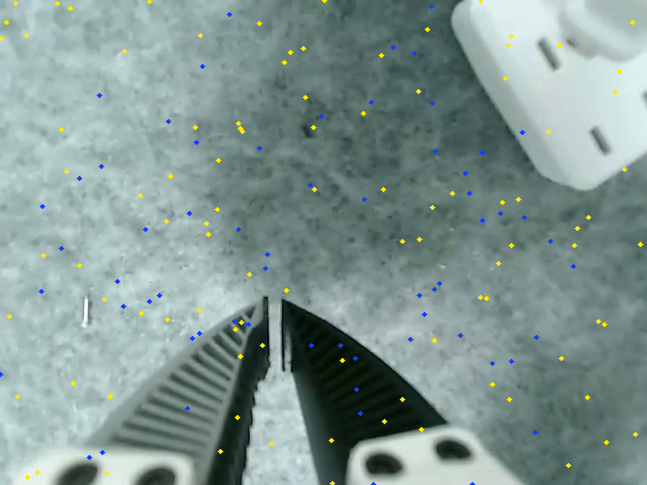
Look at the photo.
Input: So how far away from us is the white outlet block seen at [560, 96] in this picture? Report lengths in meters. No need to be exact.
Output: 0.09 m
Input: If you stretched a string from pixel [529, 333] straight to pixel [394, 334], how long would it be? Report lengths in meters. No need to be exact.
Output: 0.04 m
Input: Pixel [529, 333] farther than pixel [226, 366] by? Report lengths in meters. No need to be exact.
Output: 0.04 m
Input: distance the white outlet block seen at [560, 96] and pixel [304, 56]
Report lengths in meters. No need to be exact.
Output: 0.06 m
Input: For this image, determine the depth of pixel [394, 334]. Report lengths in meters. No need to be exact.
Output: 0.14 m
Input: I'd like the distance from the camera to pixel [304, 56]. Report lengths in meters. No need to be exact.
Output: 0.11 m
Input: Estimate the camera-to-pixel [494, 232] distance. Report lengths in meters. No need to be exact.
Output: 0.12 m
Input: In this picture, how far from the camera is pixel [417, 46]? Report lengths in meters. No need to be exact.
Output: 0.11 m
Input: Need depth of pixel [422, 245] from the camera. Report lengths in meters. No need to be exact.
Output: 0.13 m
